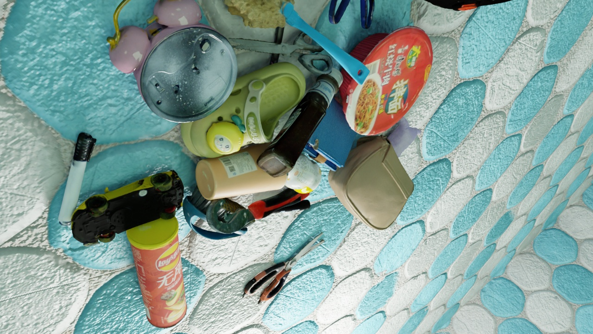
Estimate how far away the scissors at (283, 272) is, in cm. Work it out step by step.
Opposite edges: (243, 296), (324, 241)
True span across the view ~ 21.9 cm
Span in the image = sqrt((324 - 243)**2 + (296 - 241)**2) = 98 px
Focal length ~ 430 px
Distance = focal length * true span / span in the image = 430 * 21.9 / 98 = 96.1 cm
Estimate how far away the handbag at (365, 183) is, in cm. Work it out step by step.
Opposite edges: (347, 156), (403, 207)
True span across the view ~ 15.4 cm
Span in the image = sqrt((403 - 347)**2 + (207 - 156)**2) = 76 px
Distance = focal length * true span / span in the image = 430 * 15.4 / 76 = 87.1 cm
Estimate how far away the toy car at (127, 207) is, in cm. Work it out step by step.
Opposite edges: (71, 229), (183, 187)
True span across the view ~ 16.2 cm
Span in the image = sqrt((183 - 71)**2 + (229 - 187)**2) = 120 px
Distance = focal length * true span / span in the image = 430 * 16.2 / 120 = 58.0 cm
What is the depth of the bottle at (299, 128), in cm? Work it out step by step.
Opposite edges: (340, 73), (267, 173)
True span across the view ~ 18.3 cm
Span in the image = sqrt((340 - 267)**2 + (173 - 73)**2) = 124 px
Distance = focal length * true span / span in the image = 430 * 18.3 / 124 = 63.5 cm
